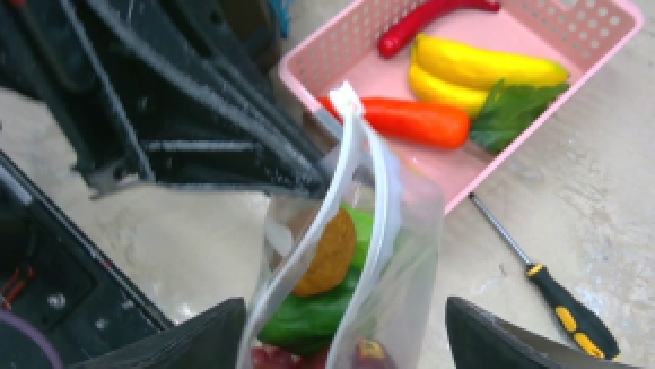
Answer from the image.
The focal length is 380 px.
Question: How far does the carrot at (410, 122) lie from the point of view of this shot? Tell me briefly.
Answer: Roughly 38.3 centimeters from the viewpoint.

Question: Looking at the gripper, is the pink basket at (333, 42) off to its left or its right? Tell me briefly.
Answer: The pink basket at (333, 42)? left.

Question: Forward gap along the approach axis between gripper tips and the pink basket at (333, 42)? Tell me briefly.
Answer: About 31.9 centimeters.

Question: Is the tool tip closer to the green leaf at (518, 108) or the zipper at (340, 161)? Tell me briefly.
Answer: closer: the zipper

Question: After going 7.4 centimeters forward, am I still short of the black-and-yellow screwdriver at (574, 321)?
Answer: Yes

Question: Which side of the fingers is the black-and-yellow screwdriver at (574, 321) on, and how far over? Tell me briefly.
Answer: Close to 20.8 centimeters to the right.

